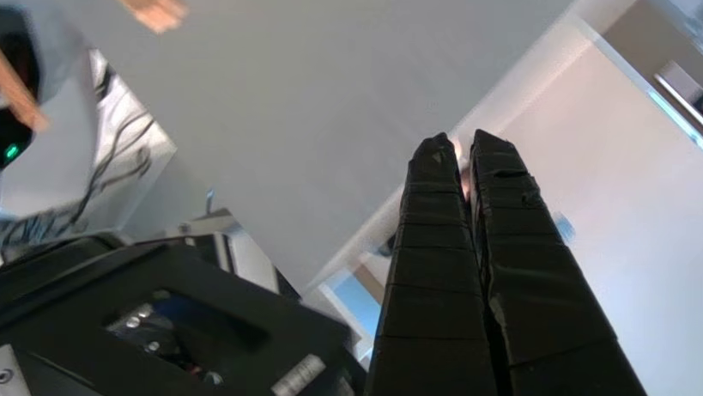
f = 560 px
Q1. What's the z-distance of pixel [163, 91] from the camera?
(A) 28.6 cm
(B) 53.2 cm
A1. A

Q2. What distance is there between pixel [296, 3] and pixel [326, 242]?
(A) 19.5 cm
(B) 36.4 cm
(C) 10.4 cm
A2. C

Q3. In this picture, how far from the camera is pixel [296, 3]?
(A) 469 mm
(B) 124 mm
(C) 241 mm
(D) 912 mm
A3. C

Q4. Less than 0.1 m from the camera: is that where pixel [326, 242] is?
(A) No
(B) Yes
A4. A

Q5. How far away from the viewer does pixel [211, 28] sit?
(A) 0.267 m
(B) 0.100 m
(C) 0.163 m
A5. A

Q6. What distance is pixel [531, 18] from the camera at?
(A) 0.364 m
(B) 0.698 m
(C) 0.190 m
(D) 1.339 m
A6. C

